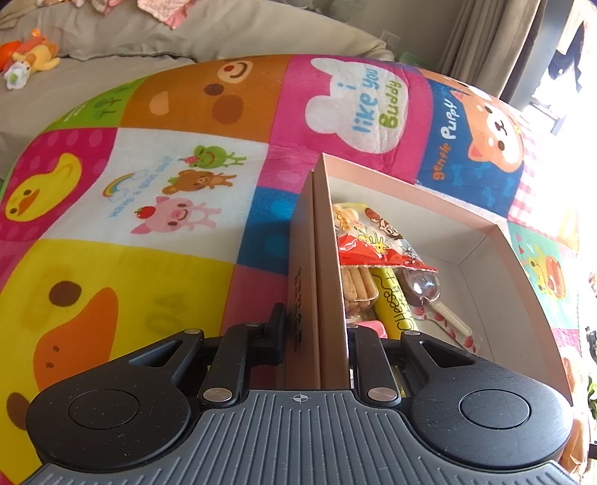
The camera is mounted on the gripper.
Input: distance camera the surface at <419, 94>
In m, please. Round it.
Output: 0.31 m.
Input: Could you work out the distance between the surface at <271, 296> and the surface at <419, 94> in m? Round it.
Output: 0.33 m.
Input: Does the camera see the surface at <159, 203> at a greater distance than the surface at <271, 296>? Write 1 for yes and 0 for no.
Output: 1
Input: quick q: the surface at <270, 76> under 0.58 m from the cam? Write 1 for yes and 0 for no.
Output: 1
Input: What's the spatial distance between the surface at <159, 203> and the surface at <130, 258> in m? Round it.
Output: 0.07 m.
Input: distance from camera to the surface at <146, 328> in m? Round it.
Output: 0.13 m.
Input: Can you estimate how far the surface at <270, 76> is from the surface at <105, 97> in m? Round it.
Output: 0.23 m.
